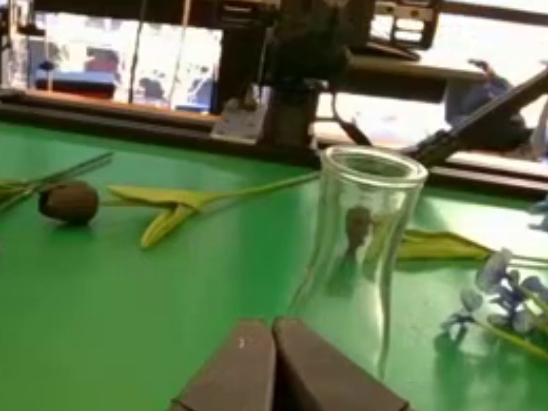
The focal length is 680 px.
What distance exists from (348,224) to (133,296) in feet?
0.647

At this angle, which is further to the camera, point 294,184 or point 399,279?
point 294,184

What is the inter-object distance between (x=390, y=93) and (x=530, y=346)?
29.46 inches

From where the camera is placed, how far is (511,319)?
1.562 ft

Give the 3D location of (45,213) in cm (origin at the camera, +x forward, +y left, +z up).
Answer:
(50.8, 17.5, -0.7)

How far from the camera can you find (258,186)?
658mm

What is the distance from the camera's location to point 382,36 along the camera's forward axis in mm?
616

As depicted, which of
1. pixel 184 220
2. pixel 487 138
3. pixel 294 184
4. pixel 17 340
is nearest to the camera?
pixel 17 340

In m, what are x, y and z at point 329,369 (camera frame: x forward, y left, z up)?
(0.084, -0.007, -0.020)

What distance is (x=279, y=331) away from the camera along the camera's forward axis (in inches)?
3.86

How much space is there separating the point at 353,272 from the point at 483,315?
0.215m

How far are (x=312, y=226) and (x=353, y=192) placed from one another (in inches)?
12.17

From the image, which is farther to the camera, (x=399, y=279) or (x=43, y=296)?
(x=399, y=279)

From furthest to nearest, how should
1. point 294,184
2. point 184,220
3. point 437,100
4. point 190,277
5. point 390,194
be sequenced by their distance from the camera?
point 437,100
point 294,184
point 184,220
point 190,277
point 390,194

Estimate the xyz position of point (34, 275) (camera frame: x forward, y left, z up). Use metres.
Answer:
(0.442, 0.160, -0.046)

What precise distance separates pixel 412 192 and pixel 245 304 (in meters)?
0.194

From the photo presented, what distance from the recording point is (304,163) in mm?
751

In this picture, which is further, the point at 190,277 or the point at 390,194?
the point at 190,277

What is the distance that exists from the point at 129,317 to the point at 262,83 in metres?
0.404

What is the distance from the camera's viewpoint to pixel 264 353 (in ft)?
0.289

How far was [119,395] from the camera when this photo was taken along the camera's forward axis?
344 millimetres

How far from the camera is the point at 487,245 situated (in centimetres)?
61.7

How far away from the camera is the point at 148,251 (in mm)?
502
